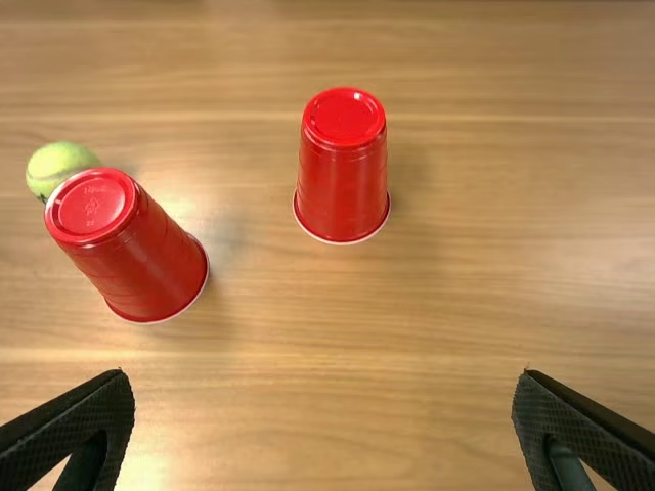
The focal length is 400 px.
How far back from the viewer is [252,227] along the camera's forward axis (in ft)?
1.265

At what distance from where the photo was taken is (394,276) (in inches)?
14.09

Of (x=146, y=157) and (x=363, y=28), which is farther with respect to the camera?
(x=363, y=28)

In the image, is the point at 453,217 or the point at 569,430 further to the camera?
the point at 453,217

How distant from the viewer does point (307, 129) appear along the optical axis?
295 millimetres

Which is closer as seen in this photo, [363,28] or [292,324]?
[292,324]

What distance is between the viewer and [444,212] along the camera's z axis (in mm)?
389

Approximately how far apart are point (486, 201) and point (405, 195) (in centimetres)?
8.0

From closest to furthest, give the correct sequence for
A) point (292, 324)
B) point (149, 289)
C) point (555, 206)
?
point (149, 289), point (292, 324), point (555, 206)

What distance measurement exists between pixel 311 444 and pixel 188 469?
0.301 feet

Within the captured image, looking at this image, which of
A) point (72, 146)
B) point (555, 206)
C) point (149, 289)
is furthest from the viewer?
point (555, 206)

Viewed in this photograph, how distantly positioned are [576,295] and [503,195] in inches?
4.50

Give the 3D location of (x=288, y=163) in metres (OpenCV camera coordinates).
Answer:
(-0.035, -0.089, 0.421)

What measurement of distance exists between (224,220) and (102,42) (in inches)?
13.61

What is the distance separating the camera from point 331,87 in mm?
474

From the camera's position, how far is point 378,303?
0.347 m

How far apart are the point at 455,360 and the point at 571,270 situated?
141 millimetres

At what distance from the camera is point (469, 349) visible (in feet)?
1.069

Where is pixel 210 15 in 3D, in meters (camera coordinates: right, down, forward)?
(-0.154, -0.322, 0.547)

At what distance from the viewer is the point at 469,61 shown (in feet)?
1.606

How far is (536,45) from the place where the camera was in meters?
0.501

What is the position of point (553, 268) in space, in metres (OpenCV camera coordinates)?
(0.211, 0.019, 0.358)

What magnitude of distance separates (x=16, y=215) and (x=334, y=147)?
0.341 m
